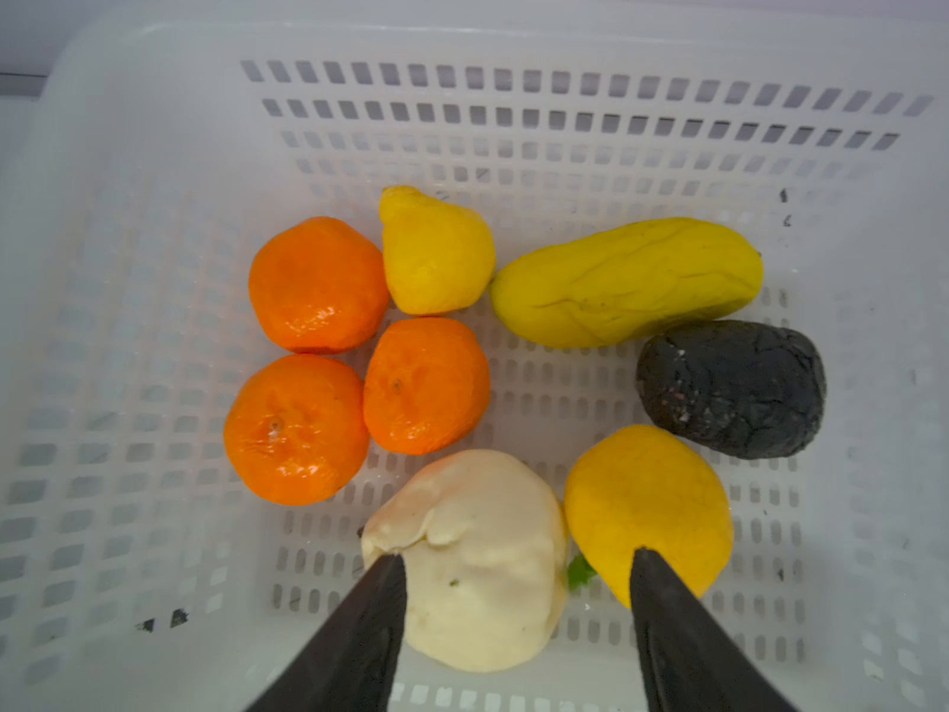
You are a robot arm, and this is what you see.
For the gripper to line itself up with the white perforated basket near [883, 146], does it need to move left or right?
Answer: Right.
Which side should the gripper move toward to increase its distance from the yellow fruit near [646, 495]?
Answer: Left.
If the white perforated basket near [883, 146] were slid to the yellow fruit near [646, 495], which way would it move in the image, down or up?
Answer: Down.
